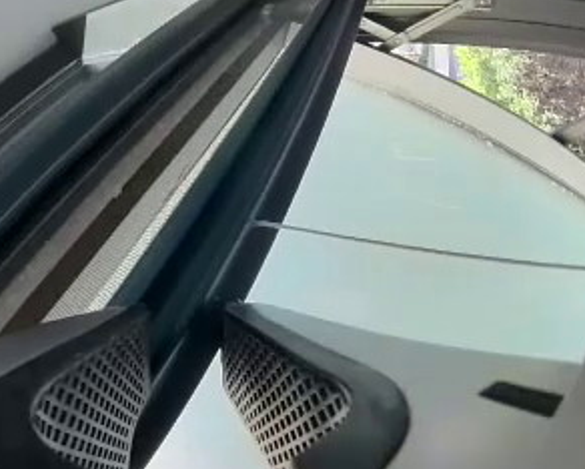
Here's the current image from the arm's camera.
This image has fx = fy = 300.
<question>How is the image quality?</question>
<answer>Daylit, slightly soft and blurry.</answer>
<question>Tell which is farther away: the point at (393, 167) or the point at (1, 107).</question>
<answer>point at (1, 107)</answer>
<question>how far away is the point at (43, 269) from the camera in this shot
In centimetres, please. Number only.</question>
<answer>13.8</answer>
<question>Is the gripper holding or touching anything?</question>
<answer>A long dark strip runs between its fingers, but it isn't clear whether they are gripping it.</answer>
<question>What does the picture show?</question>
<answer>A gripper with two dark, mesh-padded fingers is next to a long dark strip and a smooth pale panel, with greenery visible at the upper right.</answer>
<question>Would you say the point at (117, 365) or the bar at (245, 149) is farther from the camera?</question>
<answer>bar at (245, 149)</answer>
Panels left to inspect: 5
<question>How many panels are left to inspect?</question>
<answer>There are 5 panels left to inspect.</answer>
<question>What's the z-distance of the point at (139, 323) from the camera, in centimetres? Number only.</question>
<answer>9.6</answer>
